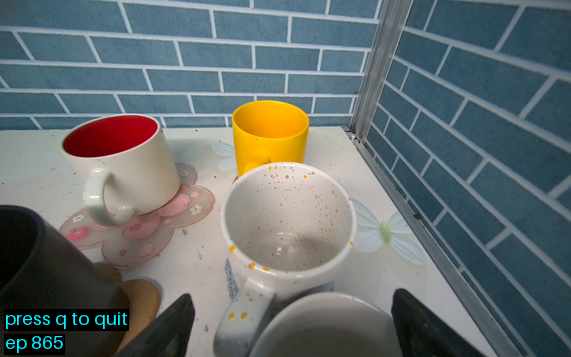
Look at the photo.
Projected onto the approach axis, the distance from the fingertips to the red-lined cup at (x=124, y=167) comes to 11.6 centimeters.
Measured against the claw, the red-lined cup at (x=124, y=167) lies left.
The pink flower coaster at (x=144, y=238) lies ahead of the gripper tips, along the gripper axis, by 10.8 centimeters.
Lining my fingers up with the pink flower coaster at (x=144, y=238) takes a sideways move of 15.8 centimeters left.
